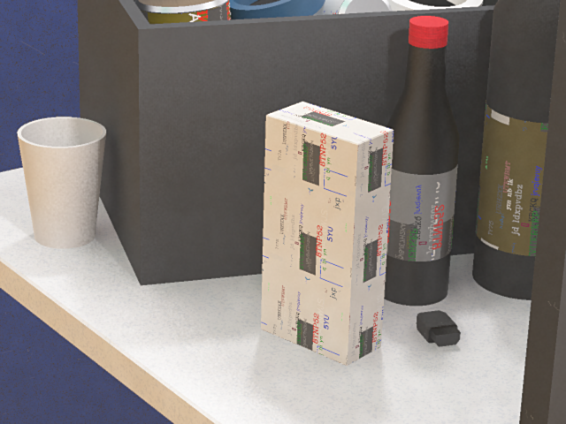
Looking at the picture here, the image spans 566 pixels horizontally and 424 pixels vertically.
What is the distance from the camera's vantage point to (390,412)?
1.173 metres

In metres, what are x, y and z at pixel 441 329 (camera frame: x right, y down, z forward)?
(0.123, 0.091, 1.267)

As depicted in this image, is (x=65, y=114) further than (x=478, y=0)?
Yes

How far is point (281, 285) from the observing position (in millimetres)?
1255

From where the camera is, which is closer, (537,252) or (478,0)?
(537,252)

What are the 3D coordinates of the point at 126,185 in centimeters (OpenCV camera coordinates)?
(-13.1, -2.2, 137.4)

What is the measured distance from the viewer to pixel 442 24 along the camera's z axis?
1.260m

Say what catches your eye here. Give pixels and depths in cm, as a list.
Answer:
- bottle (422, 173): 128.4 cm
- plug (438, 328): 126.8 cm

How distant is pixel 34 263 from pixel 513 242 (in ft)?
1.317

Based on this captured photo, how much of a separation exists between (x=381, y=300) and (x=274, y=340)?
9.1 centimetres

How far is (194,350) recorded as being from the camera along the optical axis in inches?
49.24

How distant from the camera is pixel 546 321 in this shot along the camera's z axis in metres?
0.837

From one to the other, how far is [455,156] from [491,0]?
33.4 cm

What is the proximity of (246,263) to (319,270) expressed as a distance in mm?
158

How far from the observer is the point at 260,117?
4.336 feet

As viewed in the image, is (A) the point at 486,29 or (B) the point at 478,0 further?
(B) the point at 478,0

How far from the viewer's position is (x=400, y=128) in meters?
1.282

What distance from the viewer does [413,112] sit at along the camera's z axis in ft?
4.186
